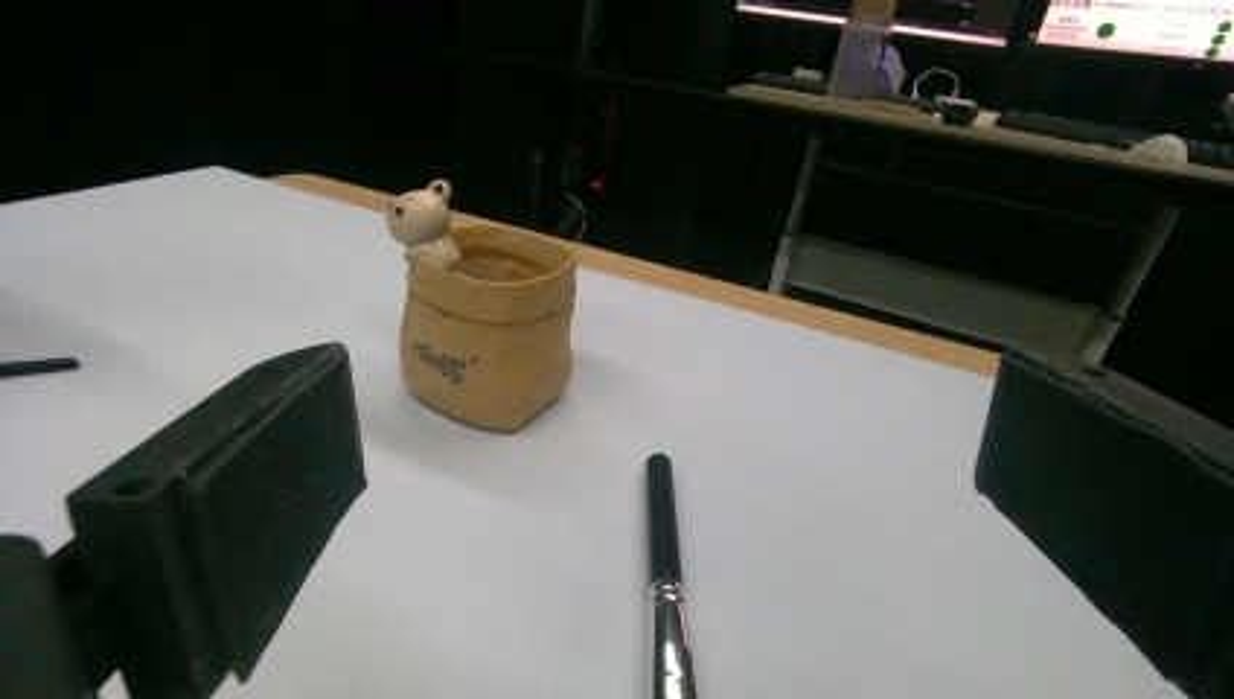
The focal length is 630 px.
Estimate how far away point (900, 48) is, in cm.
144.1
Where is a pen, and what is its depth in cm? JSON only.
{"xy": [670, 639], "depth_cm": 19.5}
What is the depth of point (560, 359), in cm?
30.2
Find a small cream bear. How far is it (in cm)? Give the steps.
Location: (417, 211)
Edge pixels: (416, 190), (426, 259)
Size in pixels = √((426 - 416)² + (259 - 190)²) = 70 px
Actual size ≈ 2.9 cm
Distance = focal length · actual size / size in pixels = 630 · 2.9 / 70 = 26.1 cm
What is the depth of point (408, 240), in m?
0.27
